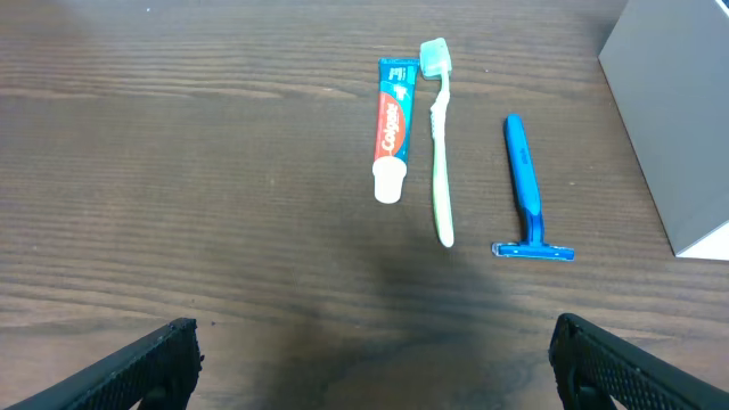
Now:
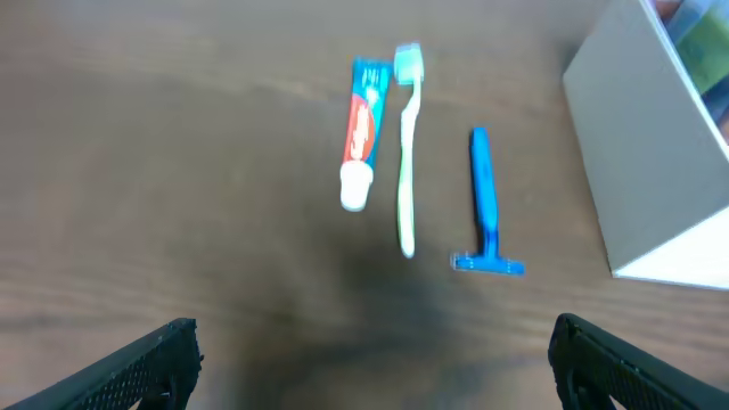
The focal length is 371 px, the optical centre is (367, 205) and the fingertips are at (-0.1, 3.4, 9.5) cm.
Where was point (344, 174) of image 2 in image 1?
[376, 170]
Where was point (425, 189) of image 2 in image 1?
[461, 178]
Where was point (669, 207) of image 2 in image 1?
out of view
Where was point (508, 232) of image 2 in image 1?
[553, 217]
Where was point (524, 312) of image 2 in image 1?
[576, 299]
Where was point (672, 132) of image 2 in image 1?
out of view
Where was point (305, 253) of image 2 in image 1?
[341, 248]
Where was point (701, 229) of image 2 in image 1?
out of view
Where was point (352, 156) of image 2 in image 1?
[384, 152]
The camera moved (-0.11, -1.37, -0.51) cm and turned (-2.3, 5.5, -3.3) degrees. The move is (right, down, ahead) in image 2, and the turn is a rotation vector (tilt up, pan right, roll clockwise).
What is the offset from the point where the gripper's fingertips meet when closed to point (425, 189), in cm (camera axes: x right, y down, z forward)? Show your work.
In image 1: (461, 178)
Lens distortion: small
Without the rotation = (461, 178) rotated by (2.3, -5.5, 3.3) degrees = (426, 168)
Shift in y = 168 - 189 = -21 px
Pixels from centre = 168 - 205 = -37 px
Depth = (focal length * move down - pixels from centre * move ahead) / shift = (371 * (-1.37) - (-37) * (-0.51)) / (-21) = (-508.27 - 18.87) / (-21) = -527.14 / (-21) = 25.1 cm
Right of the camera = (x - centre x) * depth / focal length = (425 - 367) * 25.1 / 371 = 3.9 cm
Down from the camera = (y - centre y) * depth / focal length = (189 - 205) * 25.1 / 371 = -1.1 cm
Offset = (right, down, depth) - fingertips = (3.9, -1.1, 25.1) - (-0.1, 3.4, 9.5) = (4.0, -4.5, 15.6) cm
Would the fingertips close on that exact spot? no
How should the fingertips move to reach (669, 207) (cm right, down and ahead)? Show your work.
In image 1: out of view, so can't triangulate
Estimated depth ~ 19.1 cm
Right of the camera ~ 15.8 cm
Down from the camera ~ 0.1 cm
Offset = (right, down, depth) - fingertips = (15.8, 0.1, 19.1) - (-0.1, 3.4, 9.5) = (15.9, -3.3, 9.6) cm
Would the fingertips close on that exact spot? no
